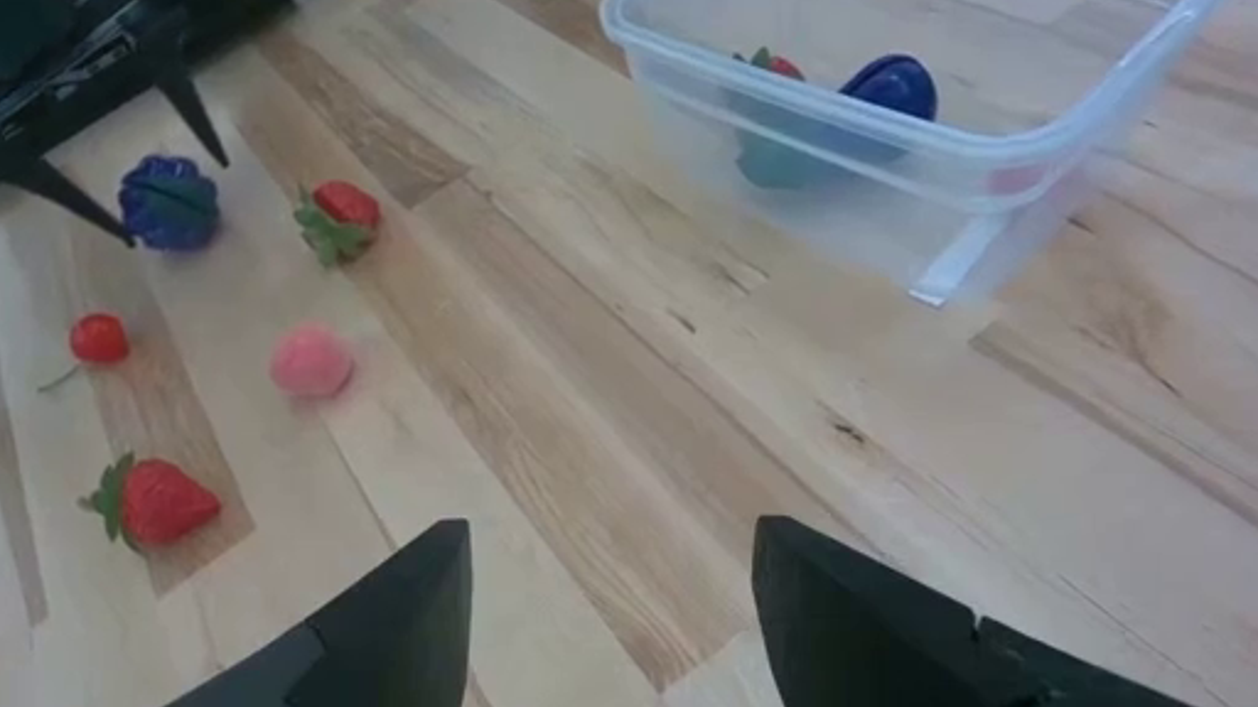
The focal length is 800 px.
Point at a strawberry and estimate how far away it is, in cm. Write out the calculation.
Position in the image: (151, 502)
Opposite edges: (103, 471), (182, 533)
Span in pixels = √((182 − 103)² + (533 − 471)²) = 100 px
True span ≈ 4.0 cm
Depth = focal length × true span / span in pixels = 800 × 4.0 / 100 = 32.0 cm
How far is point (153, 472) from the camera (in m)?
0.312
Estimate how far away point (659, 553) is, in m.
0.261
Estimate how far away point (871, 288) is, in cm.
29.4
